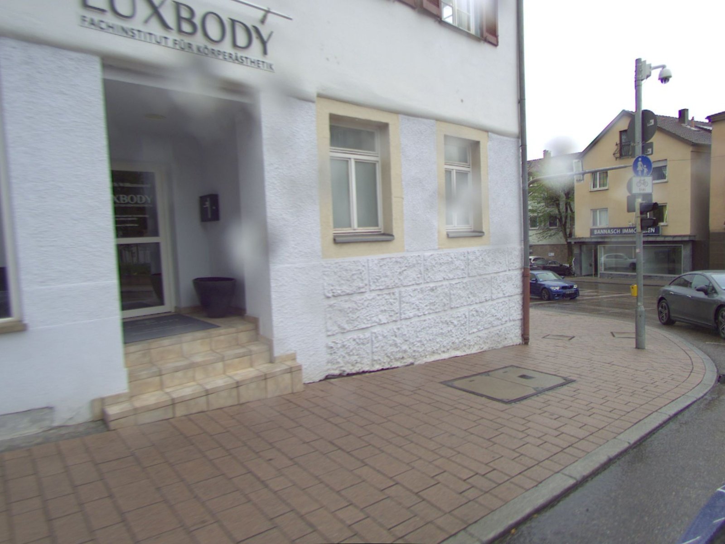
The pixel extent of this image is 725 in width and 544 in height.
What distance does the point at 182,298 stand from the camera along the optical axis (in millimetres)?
6254

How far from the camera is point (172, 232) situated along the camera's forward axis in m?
6.31

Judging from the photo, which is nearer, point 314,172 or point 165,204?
point 314,172

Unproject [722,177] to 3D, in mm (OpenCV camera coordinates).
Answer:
(21454, -5405, 26392)

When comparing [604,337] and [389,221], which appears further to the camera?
[604,337]

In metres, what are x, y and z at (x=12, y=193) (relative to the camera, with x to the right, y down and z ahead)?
(-2.66, -0.57, 3.47)

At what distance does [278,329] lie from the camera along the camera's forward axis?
4948 mm

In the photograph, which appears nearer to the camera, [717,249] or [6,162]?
[6,162]

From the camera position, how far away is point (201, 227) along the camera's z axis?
6.40 m

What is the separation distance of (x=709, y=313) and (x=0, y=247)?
13104mm

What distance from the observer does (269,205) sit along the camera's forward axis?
4852 millimetres

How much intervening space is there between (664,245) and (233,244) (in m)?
35.2

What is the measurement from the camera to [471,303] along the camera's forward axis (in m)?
7.23

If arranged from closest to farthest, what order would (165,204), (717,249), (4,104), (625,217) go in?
1. (4,104)
2. (165,204)
3. (717,249)
4. (625,217)

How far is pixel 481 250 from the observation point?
7347 mm

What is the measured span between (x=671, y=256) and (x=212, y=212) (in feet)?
119

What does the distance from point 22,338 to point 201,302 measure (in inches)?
95.9

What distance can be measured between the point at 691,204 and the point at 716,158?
2.93 m

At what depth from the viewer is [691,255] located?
28246 millimetres

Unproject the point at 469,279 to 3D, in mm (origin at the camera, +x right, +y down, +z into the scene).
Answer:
(1705, 120, 7157)

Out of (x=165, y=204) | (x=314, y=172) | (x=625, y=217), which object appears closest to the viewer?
(x=314, y=172)

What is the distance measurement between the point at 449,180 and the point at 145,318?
15.8 ft

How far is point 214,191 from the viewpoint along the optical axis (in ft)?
20.3
